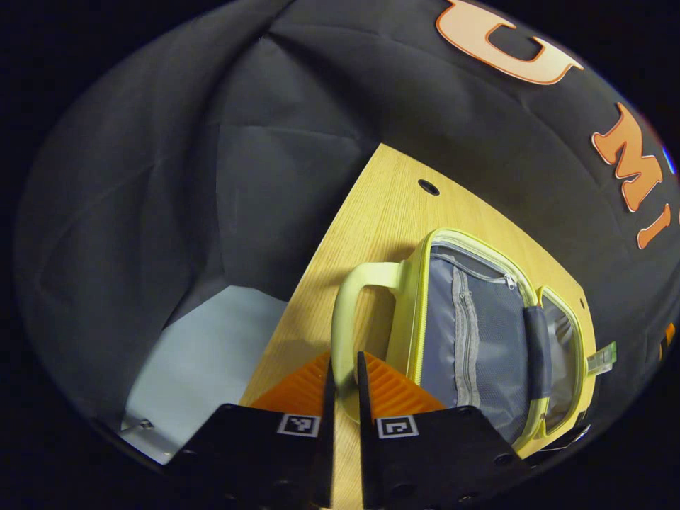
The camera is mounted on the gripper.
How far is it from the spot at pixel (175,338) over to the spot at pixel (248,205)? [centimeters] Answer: 66.7 cm
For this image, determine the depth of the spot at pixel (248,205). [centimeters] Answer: 56.5 cm
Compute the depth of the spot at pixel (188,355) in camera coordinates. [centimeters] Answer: 63.3 cm
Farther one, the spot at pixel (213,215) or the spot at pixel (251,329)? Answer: the spot at pixel (251,329)
